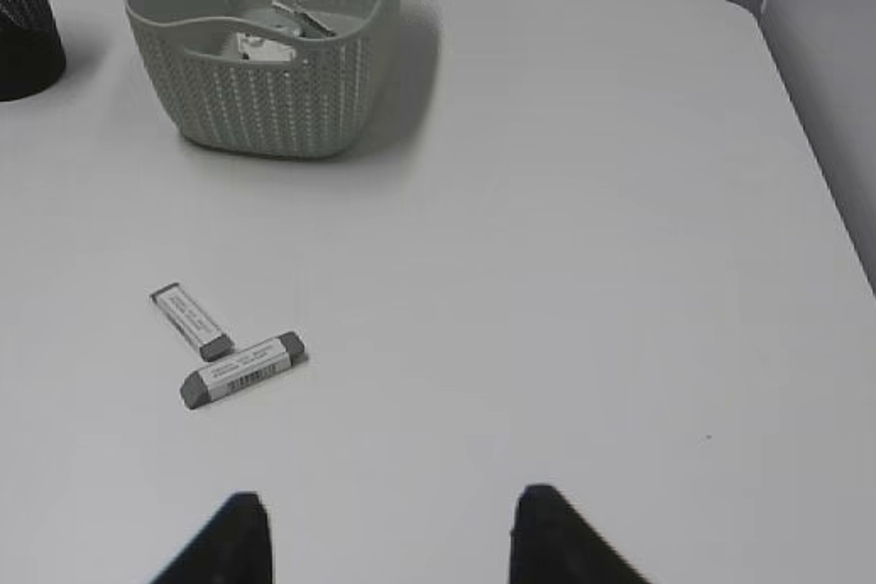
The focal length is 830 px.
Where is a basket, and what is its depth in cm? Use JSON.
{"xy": [305, 105], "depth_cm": 48.7}
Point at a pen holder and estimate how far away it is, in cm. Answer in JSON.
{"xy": [0, 46], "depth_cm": 53.5}
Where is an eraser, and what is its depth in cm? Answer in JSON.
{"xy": [195, 325], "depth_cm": 43.0}
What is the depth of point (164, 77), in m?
0.489
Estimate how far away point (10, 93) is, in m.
0.559
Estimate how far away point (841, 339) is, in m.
0.449
